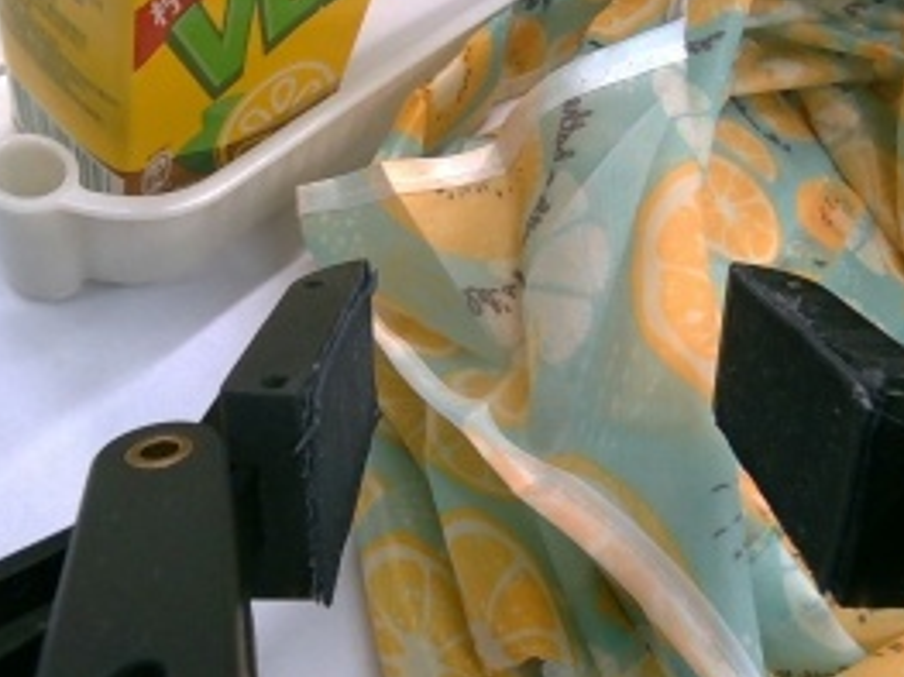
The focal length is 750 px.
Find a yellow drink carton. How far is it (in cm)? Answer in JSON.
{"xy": [183, 1], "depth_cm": 12.7}
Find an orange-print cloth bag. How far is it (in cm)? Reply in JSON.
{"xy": [634, 575], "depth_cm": 10.3}
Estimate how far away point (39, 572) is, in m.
0.066
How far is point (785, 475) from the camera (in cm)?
8.2
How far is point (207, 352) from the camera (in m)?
0.171
